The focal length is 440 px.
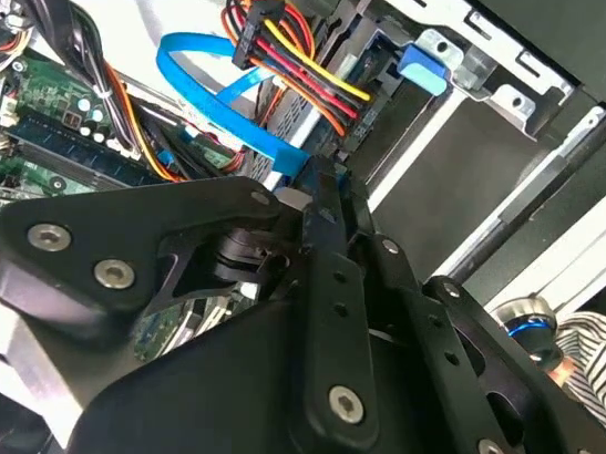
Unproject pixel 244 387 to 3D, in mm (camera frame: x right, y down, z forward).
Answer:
(-9, 24, 67)

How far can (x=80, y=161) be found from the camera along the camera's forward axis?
0.278m

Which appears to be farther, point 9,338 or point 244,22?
point 244,22

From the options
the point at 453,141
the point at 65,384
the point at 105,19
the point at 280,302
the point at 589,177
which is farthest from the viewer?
the point at 105,19

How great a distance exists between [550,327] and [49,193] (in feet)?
1.481

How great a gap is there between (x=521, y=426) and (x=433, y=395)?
32 mm

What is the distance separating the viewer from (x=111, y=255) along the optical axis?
7.3 centimetres

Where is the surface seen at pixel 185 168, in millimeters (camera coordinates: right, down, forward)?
(-68, -34, 255)

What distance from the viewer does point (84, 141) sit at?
0.288 metres

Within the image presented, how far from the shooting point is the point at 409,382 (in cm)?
8.4

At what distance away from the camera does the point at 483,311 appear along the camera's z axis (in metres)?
0.114

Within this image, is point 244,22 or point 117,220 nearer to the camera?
point 117,220

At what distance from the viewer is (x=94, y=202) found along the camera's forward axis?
0.081 meters

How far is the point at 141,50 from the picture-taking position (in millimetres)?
283

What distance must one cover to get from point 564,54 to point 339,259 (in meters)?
0.098

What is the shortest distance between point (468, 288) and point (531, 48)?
94 mm

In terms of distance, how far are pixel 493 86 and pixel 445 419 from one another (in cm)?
12.0

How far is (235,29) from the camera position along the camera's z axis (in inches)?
6.00

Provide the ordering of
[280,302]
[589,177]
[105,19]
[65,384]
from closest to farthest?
[65,384], [280,302], [589,177], [105,19]

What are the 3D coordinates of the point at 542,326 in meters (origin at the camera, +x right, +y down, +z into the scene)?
(0.229, 0.095, 0.421)

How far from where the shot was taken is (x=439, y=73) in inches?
5.70

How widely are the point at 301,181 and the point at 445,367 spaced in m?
0.080

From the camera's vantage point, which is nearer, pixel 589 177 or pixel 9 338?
pixel 9 338
